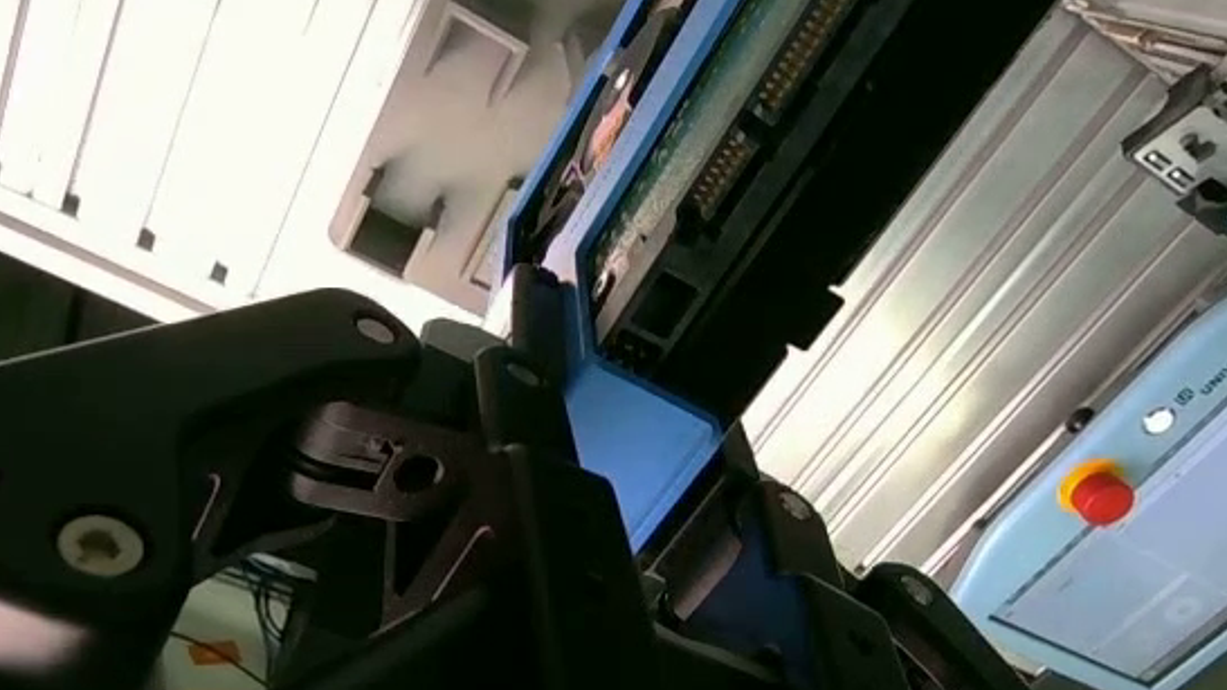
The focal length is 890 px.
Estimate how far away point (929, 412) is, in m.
0.526
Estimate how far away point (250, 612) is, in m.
1.476
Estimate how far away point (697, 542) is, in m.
0.134
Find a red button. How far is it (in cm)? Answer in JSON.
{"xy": [1100, 497], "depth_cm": 48.3}
